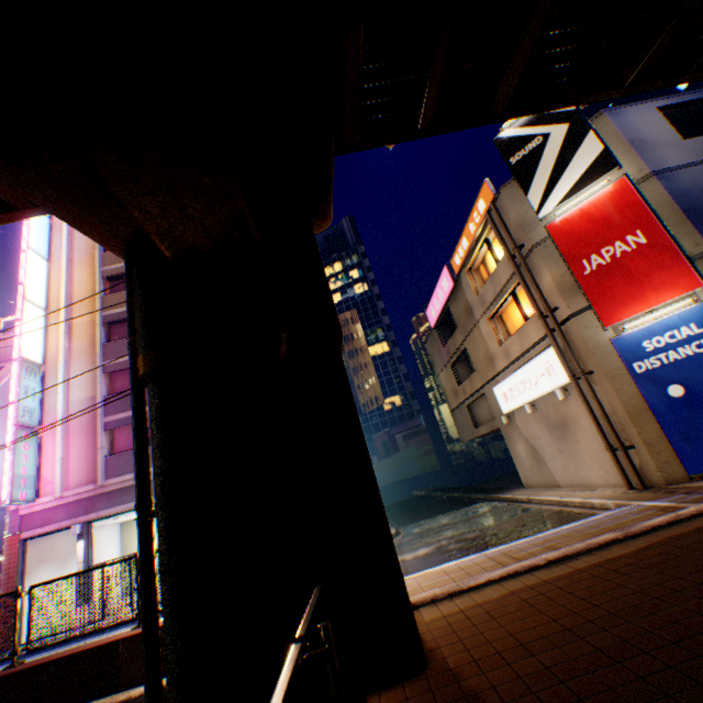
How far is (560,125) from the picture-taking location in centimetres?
1288

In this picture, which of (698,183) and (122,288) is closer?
(698,183)

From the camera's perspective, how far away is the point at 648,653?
3.34 metres

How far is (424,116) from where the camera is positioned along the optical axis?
7797mm

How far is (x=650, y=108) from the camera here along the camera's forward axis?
12.1 meters

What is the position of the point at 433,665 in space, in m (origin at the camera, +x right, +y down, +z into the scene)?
(0.97, 3.73, 4.18)

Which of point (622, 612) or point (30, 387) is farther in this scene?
point (30, 387)

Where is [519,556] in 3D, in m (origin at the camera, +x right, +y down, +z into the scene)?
(3.71, 4.54, 7.79)

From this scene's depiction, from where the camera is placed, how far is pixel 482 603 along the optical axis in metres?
5.47

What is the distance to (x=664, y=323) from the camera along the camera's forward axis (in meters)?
10.5

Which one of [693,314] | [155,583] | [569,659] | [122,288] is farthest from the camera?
[122,288]

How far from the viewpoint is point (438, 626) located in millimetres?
5129

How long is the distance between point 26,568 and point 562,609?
72.4 ft

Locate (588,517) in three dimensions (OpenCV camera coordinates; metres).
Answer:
(6.22, 4.37, 9.23)

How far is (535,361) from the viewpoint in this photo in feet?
47.7

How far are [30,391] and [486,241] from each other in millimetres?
23654

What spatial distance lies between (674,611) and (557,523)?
741 centimetres

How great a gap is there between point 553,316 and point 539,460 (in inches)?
301

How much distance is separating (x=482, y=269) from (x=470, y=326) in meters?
3.38

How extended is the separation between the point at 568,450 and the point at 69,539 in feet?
82.5

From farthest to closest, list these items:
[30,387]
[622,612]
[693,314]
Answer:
[30,387] → [693,314] → [622,612]

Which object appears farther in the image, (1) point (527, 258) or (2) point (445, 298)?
(2) point (445, 298)

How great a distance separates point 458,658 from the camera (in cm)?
417
